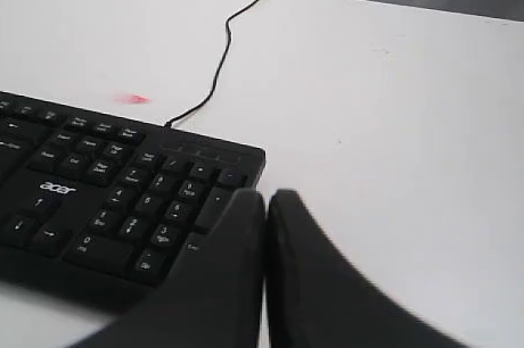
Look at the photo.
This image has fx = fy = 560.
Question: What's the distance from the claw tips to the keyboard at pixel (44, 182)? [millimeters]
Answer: 263

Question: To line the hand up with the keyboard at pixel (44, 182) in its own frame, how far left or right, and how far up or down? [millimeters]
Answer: 131 left, then 94 down

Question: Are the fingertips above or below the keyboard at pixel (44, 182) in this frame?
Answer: below

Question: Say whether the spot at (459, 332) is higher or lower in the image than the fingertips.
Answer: lower

